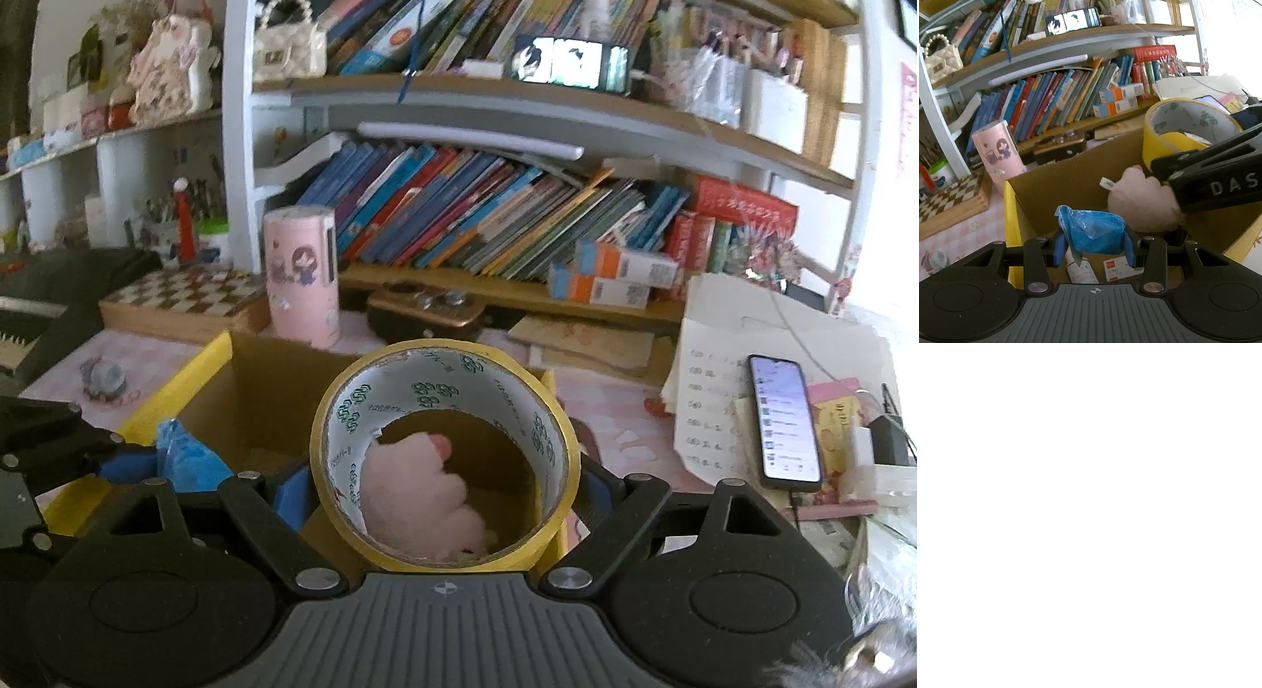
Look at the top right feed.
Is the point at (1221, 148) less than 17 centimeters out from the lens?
yes
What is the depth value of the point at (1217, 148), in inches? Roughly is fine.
3 inches
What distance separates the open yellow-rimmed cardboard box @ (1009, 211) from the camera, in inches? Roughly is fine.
8 inches
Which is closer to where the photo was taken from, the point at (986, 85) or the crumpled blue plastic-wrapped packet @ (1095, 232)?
the crumpled blue plastic-wrapped packet @ (1095, 232)
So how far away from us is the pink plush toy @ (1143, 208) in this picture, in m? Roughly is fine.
0.23 meters
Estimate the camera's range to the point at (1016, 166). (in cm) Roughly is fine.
42 centimeters
